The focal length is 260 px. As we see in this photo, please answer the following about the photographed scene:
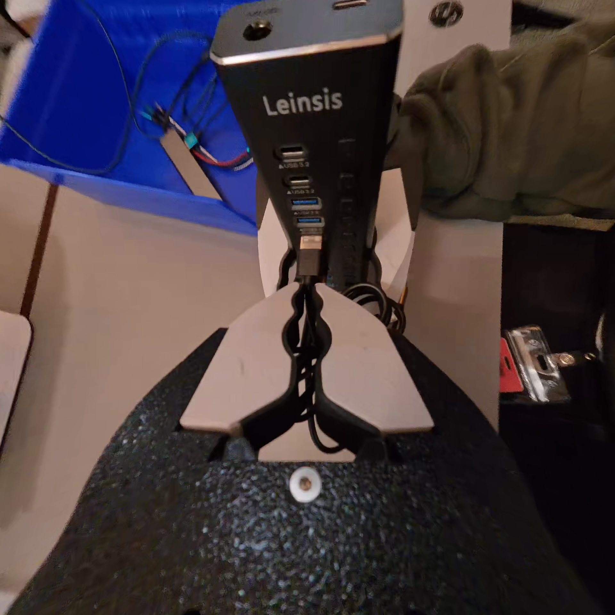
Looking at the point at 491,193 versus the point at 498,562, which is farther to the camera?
the point at 491,193

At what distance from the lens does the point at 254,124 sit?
0.080 metres

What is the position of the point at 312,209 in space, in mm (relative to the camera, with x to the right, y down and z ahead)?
(2, -44, 115)

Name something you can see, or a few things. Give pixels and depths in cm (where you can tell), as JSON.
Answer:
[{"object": "pale tabletop", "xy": [133, 299], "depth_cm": 32.9}, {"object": "olive-green sleeve", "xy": [499, 133], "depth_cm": 19.4}, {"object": "blue bin", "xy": [100, 99], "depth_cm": 33.3}, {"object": "clear badge holder", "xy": [532, 363]}]

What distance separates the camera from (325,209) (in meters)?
0.115

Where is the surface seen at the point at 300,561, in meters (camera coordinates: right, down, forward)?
(-0.001, 0.040, 0.040)

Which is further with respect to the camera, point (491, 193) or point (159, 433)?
point (491, 193)

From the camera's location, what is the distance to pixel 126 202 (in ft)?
1.004

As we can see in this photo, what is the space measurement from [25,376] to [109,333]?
144 mm

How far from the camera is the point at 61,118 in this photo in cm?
30.5

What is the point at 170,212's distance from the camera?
11.46 inches

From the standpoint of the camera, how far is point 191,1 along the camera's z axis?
0.259m

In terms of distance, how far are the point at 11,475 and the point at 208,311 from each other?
339mm

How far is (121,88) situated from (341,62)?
45.6 centimetres

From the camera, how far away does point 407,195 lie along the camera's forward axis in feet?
0.516

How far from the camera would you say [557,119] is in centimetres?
18.7

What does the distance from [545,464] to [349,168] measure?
1.062 ft

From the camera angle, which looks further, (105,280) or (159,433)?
(105,280)
